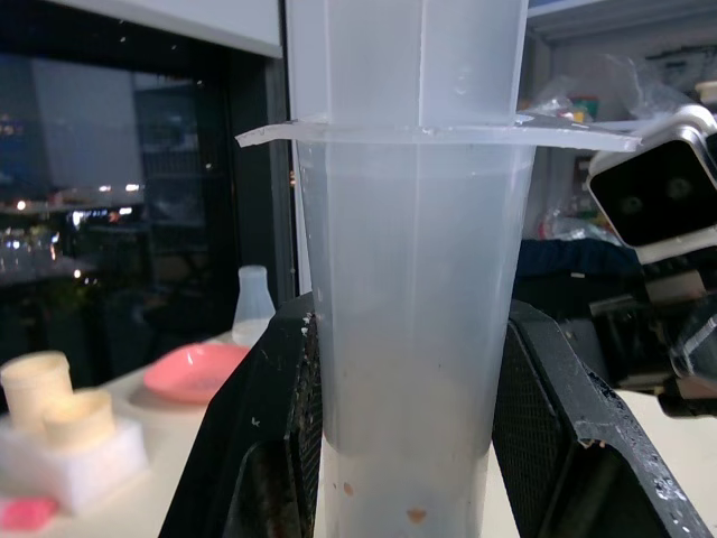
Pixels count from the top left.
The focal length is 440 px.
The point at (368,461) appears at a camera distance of 3.3 inches.
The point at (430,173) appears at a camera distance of 2.5 inches.
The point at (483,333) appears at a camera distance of 2.9 inches.
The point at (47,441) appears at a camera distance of 17.1 inches.
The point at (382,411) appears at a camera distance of 3.0 inches.
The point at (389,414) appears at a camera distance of 3.0 inches.
